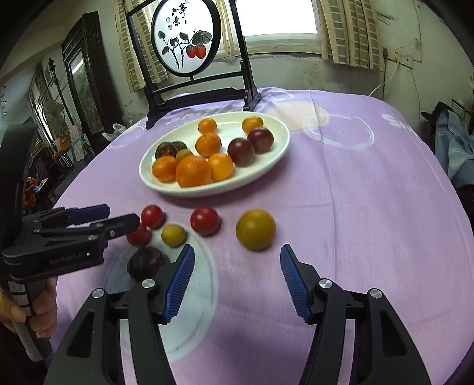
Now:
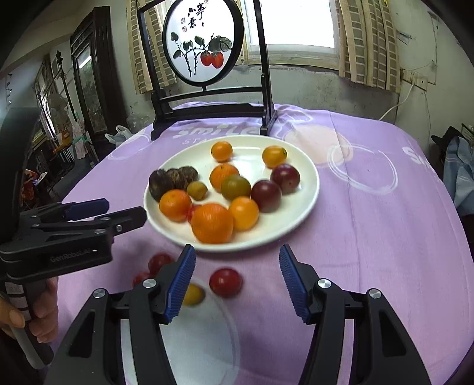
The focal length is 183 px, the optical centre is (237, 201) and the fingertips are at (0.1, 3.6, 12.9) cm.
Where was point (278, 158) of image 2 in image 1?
[254, 125]
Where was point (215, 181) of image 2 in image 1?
[199, 147]
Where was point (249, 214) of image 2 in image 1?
[225, 166]
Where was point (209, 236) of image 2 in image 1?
[189, 180]
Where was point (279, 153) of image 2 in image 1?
[256, 121]
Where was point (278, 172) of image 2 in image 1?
[252, 133]
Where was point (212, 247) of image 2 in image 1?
[191, 188]
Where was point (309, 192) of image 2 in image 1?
[281, 147]
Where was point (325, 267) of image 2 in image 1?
[299, 207]
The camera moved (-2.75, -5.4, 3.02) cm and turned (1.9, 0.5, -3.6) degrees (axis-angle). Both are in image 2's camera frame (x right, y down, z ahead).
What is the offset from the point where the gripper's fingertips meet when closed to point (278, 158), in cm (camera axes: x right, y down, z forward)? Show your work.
In image 1: (254, 125)
Lens distortion: too large to triangulate
Estimated depth: about 28.0 cm
Right of the camera: about 6.4 cm
Down from the camera: about -6.8 cm
Offset = (right, down, depth) - fingertips = (6.4, -6.8, 28.0) - (0.1, 3.6, 12.9) = (6.3, -10.4, 15.1) cm
Between the fingers? no
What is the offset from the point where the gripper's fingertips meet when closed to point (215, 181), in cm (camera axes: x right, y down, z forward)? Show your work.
In image 1: (199, 147)
Lens distortion: too large to triangulate
Estimated depth: about 25.8 cm
Right of the camera = (x - centre x) * depth / focal length = (215 - 237) * 25.8 / 183 = -3.1 cm
Down from the camera = (y - centre y) * depth / focal length = (181 - 201) * 25.8 / 183 = -2.8 cm
Offset = (right, down, depth) - fingertips = (-3.1, -2.8, 25.8) - (0.1, 3.6, 12.9) = (-3.2, -6.4, 12.9) cm
Between the fingers? no
